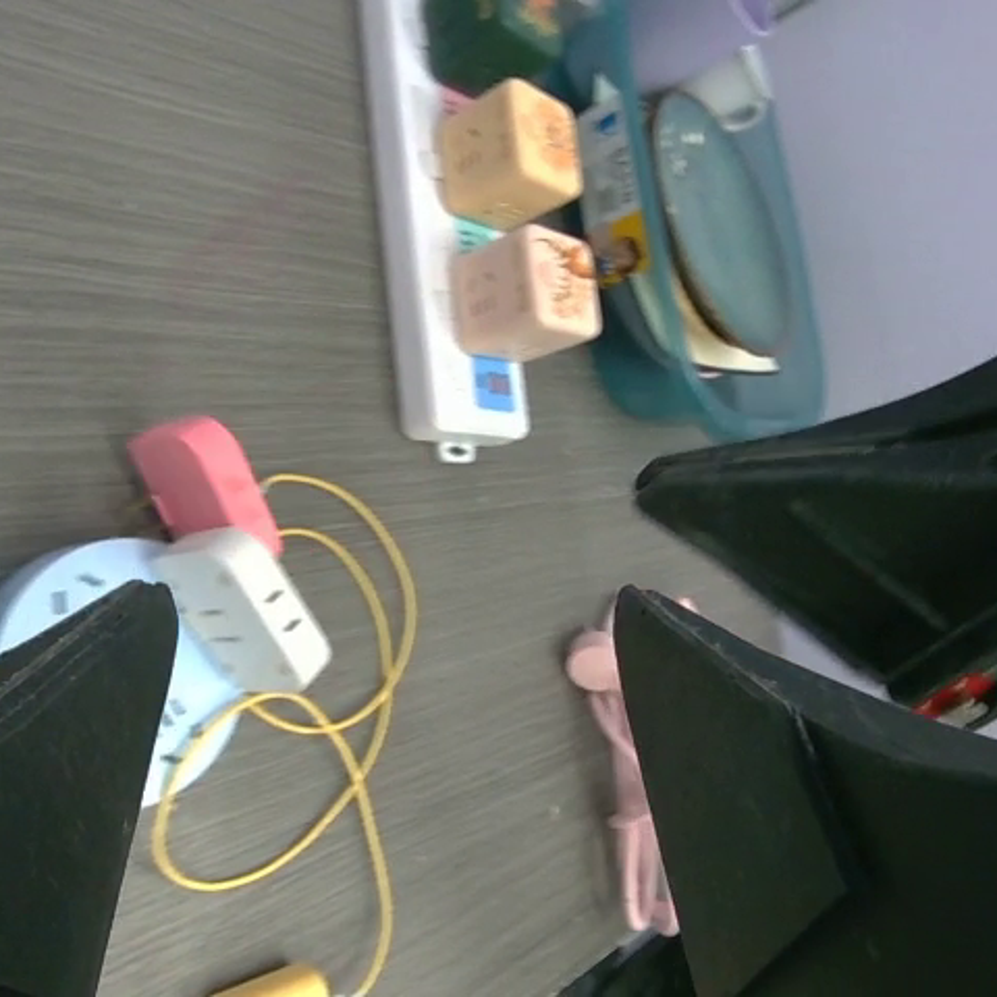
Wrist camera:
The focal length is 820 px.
The white plug near (239, 603) closer than 7 centimeters to the fingertips? (yes/no)
Answer:
no
Could you estimate how far the pale blue round socket hub near (61, 582) is from the fingertips of the gripper? Give it in centimeters. No need to be exact.
Answer:
The fingertips are 18 centimeters from the pale blue round socket hub near (61, 582).
